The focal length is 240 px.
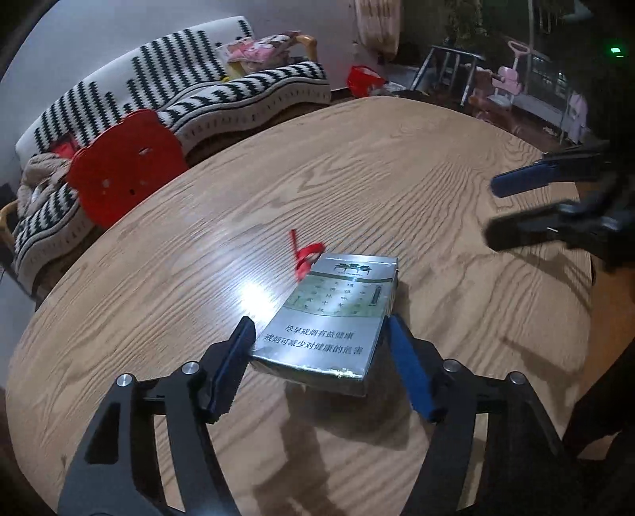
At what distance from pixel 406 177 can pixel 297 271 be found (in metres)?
0.173

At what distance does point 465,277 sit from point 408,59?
269.9cm

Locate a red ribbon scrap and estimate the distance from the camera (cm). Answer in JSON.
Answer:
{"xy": [304, 254], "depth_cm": 18.9}

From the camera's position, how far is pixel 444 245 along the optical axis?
19.0 cm

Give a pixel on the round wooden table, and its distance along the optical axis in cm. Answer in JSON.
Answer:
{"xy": [397, 191], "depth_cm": 24.2}

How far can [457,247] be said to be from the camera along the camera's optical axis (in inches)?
7.38

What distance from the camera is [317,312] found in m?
0.121

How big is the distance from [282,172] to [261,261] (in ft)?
0.460

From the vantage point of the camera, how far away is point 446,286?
0.542 feet

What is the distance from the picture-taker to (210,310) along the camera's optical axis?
0.175m

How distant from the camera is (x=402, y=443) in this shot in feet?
0.339

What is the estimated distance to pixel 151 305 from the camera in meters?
0.182

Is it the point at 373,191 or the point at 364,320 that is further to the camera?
the point at 373,191

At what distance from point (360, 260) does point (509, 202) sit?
220 millimetres

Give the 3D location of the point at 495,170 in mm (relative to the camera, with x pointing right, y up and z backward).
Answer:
(250, 124, -262)

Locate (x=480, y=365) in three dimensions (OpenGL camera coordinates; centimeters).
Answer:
(10.7, -7.1, -12.4)

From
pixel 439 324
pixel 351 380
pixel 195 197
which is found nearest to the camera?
pixel 351 380

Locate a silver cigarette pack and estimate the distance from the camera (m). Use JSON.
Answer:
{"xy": [331, 318], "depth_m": 0.117}

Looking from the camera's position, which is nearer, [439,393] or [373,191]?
[439,393]

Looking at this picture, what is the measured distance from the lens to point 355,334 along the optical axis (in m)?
0.106
